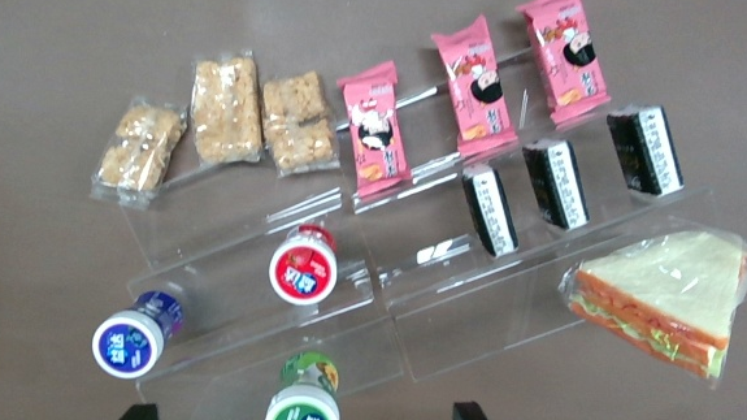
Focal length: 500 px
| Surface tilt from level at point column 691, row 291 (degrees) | 66 |
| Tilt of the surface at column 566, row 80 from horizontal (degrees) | 1 |
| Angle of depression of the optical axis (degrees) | 82 |
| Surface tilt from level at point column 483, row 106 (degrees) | 3 |
